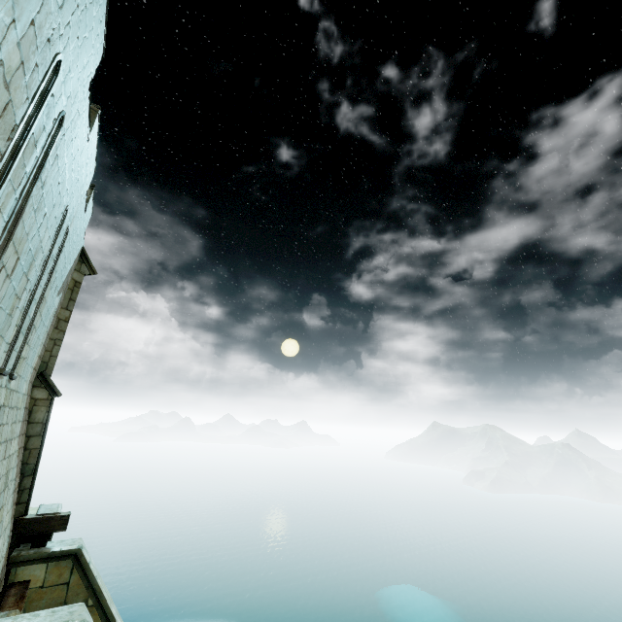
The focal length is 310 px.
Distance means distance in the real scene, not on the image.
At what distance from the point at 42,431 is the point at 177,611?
339 feet

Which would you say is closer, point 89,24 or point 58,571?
point 89,24

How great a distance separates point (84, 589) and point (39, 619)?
4260 mm

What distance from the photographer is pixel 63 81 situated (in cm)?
434

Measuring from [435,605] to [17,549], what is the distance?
10388cm

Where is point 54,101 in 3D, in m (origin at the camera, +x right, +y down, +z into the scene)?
(-3.50, -2.86, 4.25)

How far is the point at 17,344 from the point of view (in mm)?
6211

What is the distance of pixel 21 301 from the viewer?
5.54 metres

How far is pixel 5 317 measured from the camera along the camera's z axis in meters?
4.92

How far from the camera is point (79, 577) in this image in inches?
360

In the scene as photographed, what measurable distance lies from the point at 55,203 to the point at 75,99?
1.87 m

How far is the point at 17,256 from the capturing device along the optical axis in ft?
15.2

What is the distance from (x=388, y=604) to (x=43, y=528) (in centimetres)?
10175

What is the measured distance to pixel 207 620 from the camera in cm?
7444

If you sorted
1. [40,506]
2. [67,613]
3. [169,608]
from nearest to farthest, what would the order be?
[67,613]
[40,506]
[169,608]

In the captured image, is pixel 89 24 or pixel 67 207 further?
pixel 67 207

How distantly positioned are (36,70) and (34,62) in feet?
0.45

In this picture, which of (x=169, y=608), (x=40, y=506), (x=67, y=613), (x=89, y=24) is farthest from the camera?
(x=169, y=608)

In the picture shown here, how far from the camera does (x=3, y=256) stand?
4.04 m

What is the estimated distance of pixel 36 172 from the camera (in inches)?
175

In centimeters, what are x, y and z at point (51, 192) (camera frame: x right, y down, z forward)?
(-451, -205, 541)

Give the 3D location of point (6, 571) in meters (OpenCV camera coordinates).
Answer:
(-8.41, 7.20, 8.59)

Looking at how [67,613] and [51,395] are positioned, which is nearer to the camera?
[67,613]
